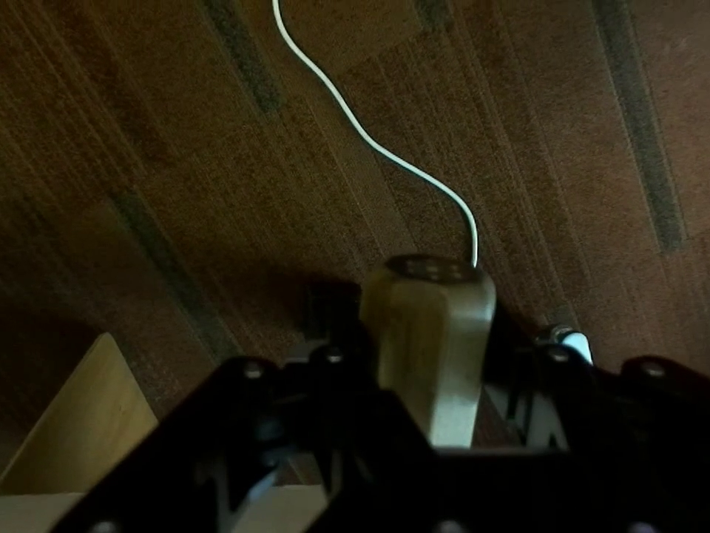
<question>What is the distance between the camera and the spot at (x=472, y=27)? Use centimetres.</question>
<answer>95.4</answer>
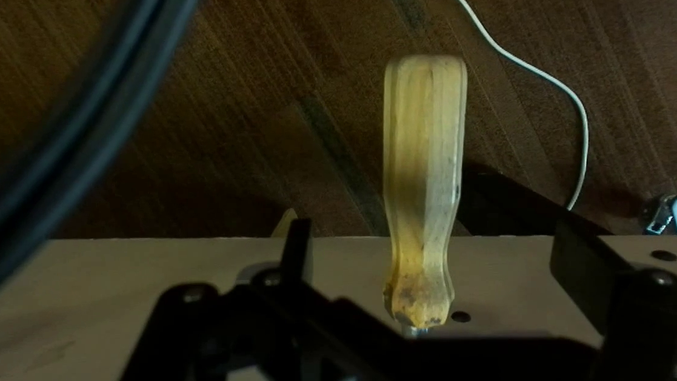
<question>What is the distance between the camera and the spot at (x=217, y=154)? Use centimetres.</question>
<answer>103.1</answer>
